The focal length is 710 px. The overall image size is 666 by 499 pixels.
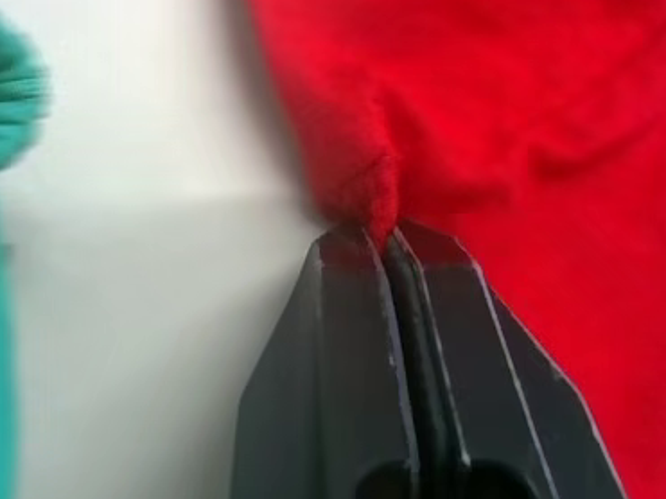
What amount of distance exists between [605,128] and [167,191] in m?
0.071

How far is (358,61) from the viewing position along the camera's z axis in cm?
10.1

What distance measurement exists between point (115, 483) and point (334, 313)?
0.116ft

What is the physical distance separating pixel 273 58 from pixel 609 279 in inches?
2.35

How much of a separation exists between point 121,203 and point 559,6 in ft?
0.270

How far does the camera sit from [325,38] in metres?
0.102

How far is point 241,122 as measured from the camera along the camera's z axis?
0.107 meters

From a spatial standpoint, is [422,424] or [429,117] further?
[429,117]

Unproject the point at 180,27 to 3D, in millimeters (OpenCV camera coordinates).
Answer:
(-24, -35, 109)

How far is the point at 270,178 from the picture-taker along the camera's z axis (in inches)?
4.17

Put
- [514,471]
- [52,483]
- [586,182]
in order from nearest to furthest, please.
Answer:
1. [514,471]
2. [52,483]
3. [586,182]

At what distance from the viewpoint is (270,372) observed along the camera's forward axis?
69 mm

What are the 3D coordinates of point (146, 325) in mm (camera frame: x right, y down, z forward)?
(-24, 10, 90)

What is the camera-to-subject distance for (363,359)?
6.4 centimetres

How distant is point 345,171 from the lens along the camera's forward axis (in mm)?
93

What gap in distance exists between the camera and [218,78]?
4.25 inches

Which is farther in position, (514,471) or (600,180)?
(600,180)

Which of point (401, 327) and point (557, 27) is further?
point (557, 27)

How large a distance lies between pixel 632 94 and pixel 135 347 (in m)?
0.091

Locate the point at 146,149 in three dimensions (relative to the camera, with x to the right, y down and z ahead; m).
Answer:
(-0.027, -0.014, 0.099)

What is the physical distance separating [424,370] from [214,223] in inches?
1.74

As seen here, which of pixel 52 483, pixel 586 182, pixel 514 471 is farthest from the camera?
pixel 586 182

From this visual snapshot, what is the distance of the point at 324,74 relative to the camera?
0.320ft
